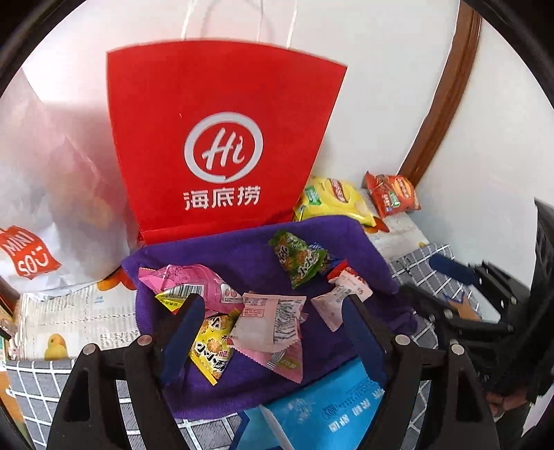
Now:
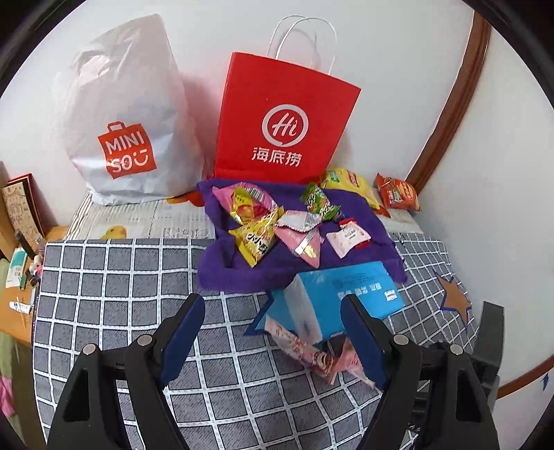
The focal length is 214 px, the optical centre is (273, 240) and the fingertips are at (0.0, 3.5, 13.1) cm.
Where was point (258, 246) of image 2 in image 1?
[213, 364]
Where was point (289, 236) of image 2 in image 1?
[254, 352]
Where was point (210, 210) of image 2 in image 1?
[140, 307]
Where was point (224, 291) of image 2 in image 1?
[187, 419]
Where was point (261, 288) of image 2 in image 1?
[229, 415]
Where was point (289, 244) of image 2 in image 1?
[255, 359]
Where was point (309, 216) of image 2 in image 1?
[281, 308]
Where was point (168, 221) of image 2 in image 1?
[103, 324]
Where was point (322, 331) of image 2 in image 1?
out of view
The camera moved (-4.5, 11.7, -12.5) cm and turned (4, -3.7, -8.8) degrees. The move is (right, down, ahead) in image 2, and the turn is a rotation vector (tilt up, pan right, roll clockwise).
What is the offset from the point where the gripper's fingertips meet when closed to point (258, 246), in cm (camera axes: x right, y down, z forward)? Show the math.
In image 1: (213, 364)
Lens distortion: too large to triangulate
Depth ≈ 29.9 cm
Right of the camera = (x - centre x) · depth / focal length = (258 - 273) · 29.9 / 214 = -2.1 cm
Down from the camera = (y - centre y) · depth / focal length = (246 - 240) · 29.9 / 214 = 0.8 cm
From the fingertips = (right, down, depth) - fingertips = (-2.1, 0.8, 29.9) - (0.0, 3.5, 13.1) = (-2.1, -2.7, 16.8) cm
Would the fingertips close on that exact spot? no
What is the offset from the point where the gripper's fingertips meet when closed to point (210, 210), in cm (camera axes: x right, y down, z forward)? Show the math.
In image 1: (140, 307)
Lens distortion: too large to triangulate
Depth ≈ 31.7 cm
Right of the camera ≈ -9.6 cm
Down from the camera ≈ -4.7 cm
From the fingertips = (right, down, depth) - fingertips = (-9.6, -4.7, 31.7) - (0.0, 3.5, 13.1) = (-9.6, -8.2, 18.6) cm
Would the fingertips close on that exact spot? no
